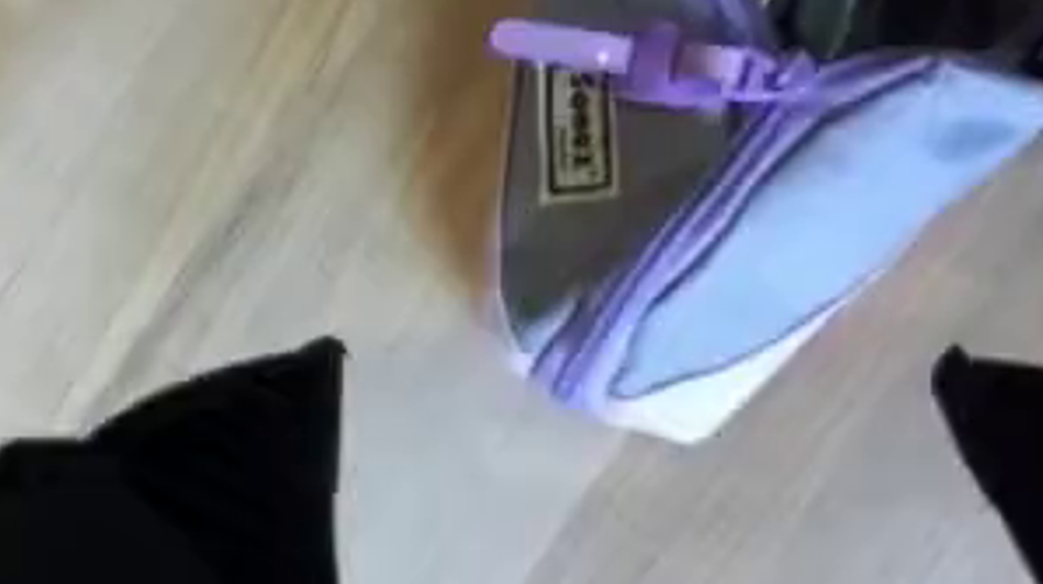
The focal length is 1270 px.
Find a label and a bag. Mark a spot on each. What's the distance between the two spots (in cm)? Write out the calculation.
Label: at (579, 152), depth ≈ 30.7 cm
Bag: at (733, 169), depth ≈ 28.4 cm
Offset in the image plane ≈ 3.1 cm
Depth offset = 30.7 − 28.4 = 2.3 cm
Straight-line distance = √(offset in the image plane² + depth offset²) = √(3.1² + 2.3²) = 3.9 cm
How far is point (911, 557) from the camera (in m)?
0.33
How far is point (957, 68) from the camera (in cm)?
27.0
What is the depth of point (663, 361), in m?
0.31
